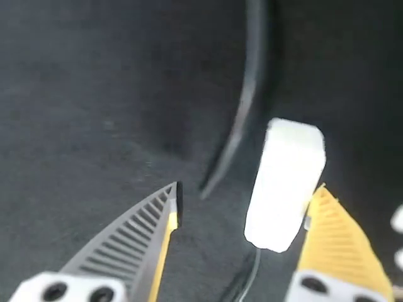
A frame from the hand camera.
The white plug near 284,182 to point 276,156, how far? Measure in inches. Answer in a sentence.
The vector from the white plug near 284,182 to point 276,156 has a length of 0.4 inches.
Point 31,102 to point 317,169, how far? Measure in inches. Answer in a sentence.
The vector from point 31,102 to point 317,169 has a length of 5.0 inches.
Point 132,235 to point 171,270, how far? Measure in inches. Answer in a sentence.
The vector from point 132,235 to point 171,270 has a length of 3.2 inches.
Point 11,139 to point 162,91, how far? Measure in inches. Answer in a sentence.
The vector from point 11,139 to point 162,91 has a length of 3.0 inches.
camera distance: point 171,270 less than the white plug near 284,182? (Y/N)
N
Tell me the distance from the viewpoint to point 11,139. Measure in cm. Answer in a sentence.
The estimated depth of point 11,139 from the camera is 13.7 centimeters.
